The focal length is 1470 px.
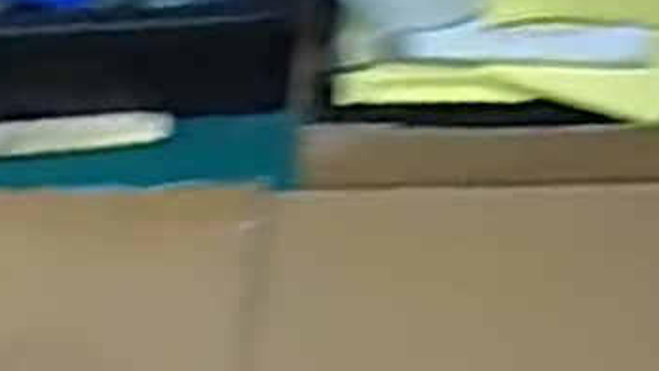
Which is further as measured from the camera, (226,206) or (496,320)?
(226,206)

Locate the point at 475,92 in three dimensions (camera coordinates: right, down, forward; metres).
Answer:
(0.076, -0.048, 0.761)

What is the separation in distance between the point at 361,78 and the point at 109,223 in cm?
15.3

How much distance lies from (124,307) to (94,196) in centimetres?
8.6

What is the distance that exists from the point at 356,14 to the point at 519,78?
0.10 m

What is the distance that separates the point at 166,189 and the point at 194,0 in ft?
0.34

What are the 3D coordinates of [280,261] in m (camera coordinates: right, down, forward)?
(-0.023, 0.035, 0.679)

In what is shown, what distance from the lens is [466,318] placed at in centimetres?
63.4

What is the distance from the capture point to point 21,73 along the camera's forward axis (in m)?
0.81

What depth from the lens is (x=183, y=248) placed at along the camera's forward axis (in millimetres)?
697

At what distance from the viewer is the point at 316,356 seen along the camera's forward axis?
0.63 m

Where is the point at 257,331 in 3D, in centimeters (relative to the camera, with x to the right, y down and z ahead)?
(-3.2, 6.4, 64.7)

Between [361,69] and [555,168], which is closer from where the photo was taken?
[555,168]

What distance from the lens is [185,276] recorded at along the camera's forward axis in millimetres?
681

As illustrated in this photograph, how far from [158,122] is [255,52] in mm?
75

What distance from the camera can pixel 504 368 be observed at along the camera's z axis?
614mm

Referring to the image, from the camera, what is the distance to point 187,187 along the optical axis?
0.74m

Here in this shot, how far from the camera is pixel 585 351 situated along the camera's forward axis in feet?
2.03

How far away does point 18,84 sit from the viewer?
2.660 feet

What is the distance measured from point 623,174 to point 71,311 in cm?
26.2

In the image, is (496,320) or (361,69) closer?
(496,320)
